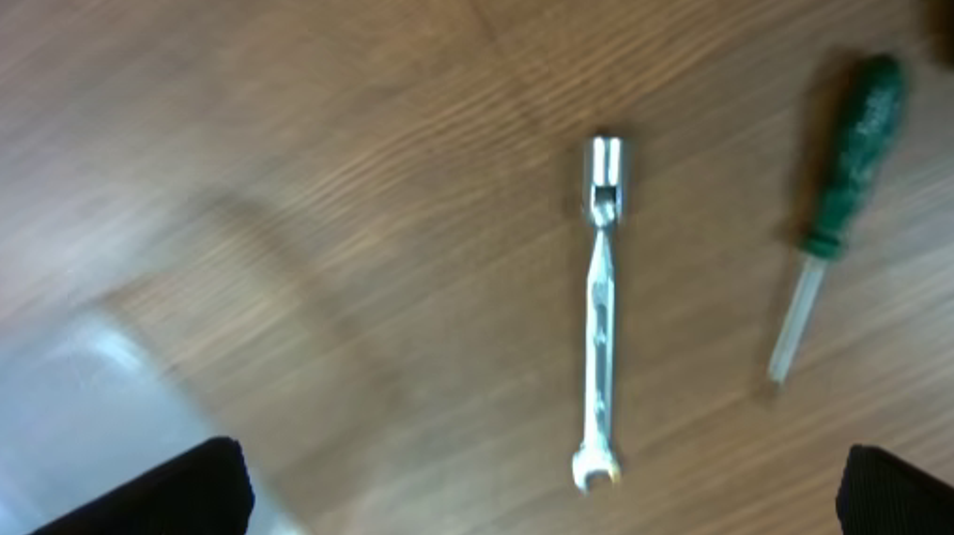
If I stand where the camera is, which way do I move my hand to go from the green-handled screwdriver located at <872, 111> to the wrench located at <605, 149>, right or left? Left
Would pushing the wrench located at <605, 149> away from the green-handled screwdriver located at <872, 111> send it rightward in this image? No
